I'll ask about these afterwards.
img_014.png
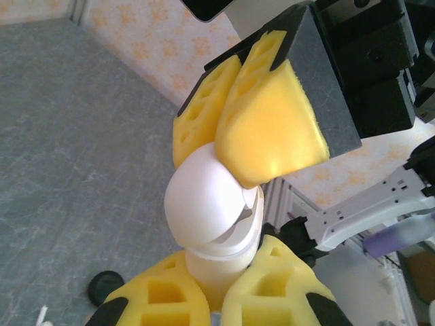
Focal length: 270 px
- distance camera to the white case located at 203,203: 6.6 centimetres
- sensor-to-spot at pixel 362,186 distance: 77.4 centimetres
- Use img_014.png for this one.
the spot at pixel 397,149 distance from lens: 68.4 centimetres
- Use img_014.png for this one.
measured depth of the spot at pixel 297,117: 8.1 centimetres
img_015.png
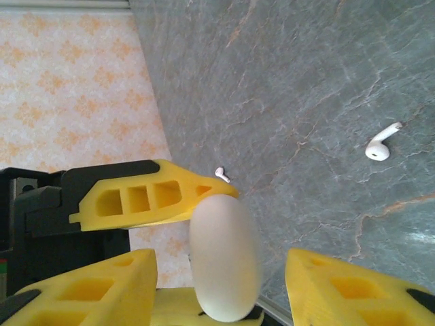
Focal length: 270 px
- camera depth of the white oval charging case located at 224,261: 8.7 centimetres
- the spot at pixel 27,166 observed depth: 61.0 centimetres
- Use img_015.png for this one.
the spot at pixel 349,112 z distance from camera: 22.6 centimetres
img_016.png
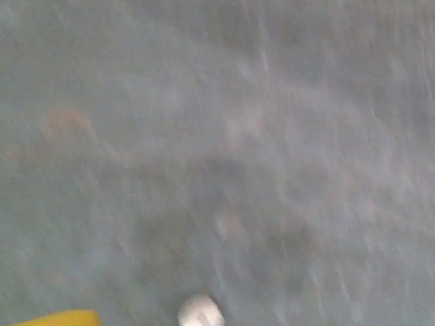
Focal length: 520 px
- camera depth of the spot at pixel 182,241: 22.3 centimetres
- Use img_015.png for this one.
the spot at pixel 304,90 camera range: 26.2 centimetres
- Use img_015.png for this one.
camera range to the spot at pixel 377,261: 23.9 centimetres
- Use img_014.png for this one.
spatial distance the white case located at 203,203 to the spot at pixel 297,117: 3.9 centimetres
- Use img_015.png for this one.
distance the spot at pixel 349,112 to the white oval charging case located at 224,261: 19.2 centimetres
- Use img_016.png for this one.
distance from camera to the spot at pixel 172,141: 22.4 centimetres
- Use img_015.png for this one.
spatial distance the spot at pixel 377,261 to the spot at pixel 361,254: 1.6 centimetres
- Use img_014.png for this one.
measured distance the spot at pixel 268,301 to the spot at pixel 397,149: 78.1 centimetres
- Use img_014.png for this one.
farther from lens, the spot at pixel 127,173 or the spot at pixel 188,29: the spot at pixel 188,29
